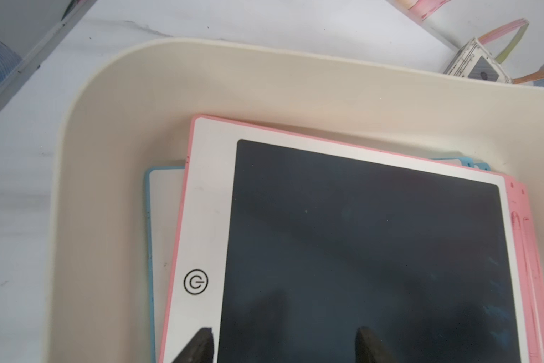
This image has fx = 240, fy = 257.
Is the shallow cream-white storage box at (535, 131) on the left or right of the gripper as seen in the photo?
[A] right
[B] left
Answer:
A
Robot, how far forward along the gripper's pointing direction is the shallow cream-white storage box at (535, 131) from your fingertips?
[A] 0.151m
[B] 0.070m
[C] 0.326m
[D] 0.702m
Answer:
A
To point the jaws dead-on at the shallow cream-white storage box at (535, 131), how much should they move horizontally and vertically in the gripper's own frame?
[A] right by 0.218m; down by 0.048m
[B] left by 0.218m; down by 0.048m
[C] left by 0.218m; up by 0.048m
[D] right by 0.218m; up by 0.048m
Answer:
D
